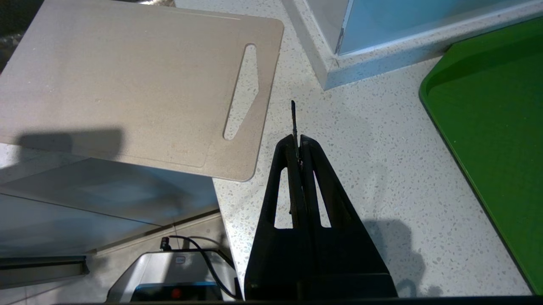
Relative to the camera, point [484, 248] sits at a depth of 30 centimetres.
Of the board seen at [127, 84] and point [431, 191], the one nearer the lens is point [431, 191].
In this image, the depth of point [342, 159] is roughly 33 centimetres.
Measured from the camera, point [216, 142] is 33 centimetres away.
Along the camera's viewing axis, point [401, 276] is 28 centimetres out.
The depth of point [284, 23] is 40 centimetres.
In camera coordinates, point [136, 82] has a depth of 37 centimetres.
